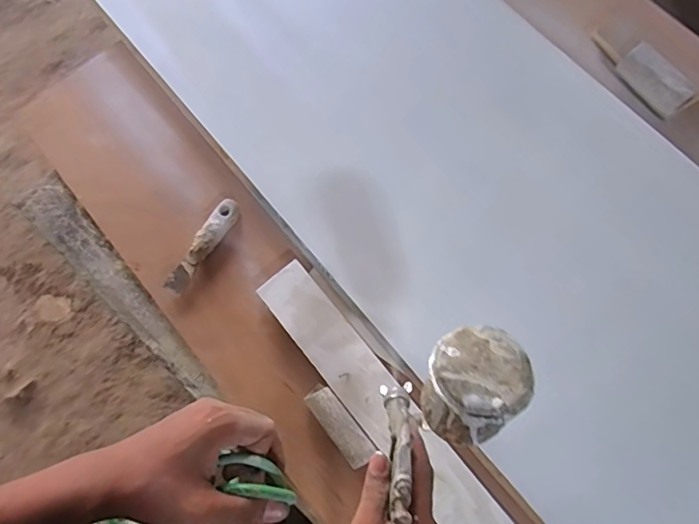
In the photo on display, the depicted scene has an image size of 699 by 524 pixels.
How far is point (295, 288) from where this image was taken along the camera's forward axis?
657 mm

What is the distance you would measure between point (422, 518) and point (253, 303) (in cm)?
34.6

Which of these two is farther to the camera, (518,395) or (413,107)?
(413,107)

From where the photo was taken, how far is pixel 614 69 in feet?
2.344

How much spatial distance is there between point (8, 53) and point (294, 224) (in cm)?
149.4

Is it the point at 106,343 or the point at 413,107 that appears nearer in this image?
the point at 413,107

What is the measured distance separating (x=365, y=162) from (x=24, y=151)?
4.035 ft

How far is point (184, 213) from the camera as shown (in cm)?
71.3

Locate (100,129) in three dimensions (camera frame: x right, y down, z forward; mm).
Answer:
(-371, -197, 741)

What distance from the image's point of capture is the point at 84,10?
1621 mm

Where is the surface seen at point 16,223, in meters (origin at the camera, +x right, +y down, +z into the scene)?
(-0.981, -0.114, 1.465)

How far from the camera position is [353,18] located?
0.795 m

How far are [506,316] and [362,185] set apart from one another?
0.308 m

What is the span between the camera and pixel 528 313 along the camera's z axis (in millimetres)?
775

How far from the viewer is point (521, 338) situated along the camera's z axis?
2.560ft

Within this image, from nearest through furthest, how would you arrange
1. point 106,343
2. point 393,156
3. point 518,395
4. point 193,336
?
point 518,395, point 193,336, point 393,156, point 106,343

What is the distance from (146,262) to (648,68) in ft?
2.428

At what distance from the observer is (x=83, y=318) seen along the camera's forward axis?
4.627 ft

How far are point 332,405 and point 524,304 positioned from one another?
35.3cm

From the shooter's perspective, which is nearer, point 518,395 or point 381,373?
point 518,395

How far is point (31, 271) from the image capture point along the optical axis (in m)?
1.433

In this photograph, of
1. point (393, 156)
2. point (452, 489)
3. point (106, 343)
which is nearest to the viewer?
point (452, 489)

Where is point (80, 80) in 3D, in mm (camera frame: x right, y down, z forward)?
(-412, -278, 761)
